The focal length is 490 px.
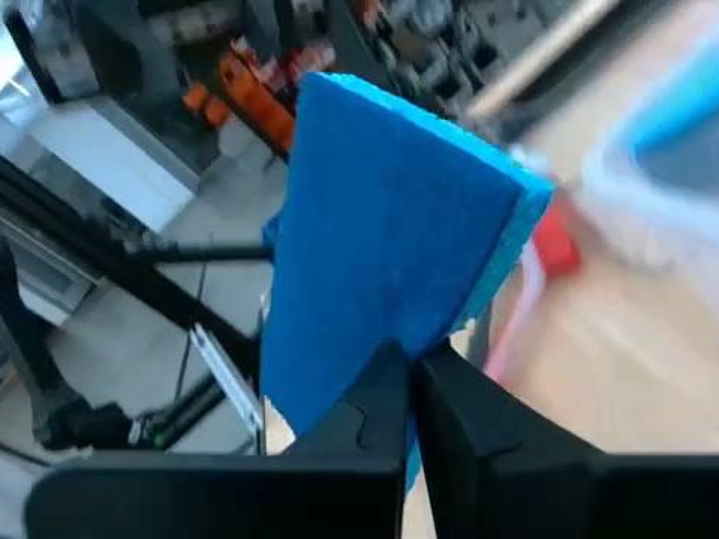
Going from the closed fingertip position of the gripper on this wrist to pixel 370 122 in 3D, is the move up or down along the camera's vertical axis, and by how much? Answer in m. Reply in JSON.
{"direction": "up", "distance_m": 0.049}

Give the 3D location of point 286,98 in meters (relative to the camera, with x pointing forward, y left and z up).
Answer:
(2.401, 0.363, 0.853)

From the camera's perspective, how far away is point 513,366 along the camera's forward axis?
1.257 ft

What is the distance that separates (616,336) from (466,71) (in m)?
2.040

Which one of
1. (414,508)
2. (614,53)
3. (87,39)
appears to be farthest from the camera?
(614,53)

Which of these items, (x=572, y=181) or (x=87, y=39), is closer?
(x=87, y=39)

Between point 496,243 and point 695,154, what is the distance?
397 millimetres

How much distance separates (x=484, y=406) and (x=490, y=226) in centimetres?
3.0

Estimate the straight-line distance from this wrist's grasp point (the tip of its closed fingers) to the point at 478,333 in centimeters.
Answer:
32.0

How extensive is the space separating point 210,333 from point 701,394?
523 mm

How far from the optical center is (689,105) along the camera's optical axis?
374mm

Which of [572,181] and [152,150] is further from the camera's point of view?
[152,150]

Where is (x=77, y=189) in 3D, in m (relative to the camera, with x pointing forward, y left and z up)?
(4.882, 2.883, 0.817)

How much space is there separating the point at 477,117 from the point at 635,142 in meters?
0.319

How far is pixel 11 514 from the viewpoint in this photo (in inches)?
77.78

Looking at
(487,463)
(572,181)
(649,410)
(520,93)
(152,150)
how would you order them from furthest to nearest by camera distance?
(152,150), (520,93), (572,181), (649,410), (487,463)

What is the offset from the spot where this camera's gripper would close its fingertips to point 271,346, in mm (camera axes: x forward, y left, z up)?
(36, 36, -4)

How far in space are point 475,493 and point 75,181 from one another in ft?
18.652

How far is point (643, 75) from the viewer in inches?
20.03

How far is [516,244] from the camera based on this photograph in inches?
3.45

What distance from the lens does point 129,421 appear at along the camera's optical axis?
0.700 meters

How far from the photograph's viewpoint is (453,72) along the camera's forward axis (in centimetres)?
212.0

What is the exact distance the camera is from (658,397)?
0.964 feet

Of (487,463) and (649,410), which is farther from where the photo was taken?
(649,410)

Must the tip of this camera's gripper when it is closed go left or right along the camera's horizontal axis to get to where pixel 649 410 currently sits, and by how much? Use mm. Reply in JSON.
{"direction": "right", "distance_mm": 166}

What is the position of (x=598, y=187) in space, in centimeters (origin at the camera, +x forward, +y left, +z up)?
(22.5, -11.2, 3.8)

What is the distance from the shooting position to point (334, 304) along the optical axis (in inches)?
4.62
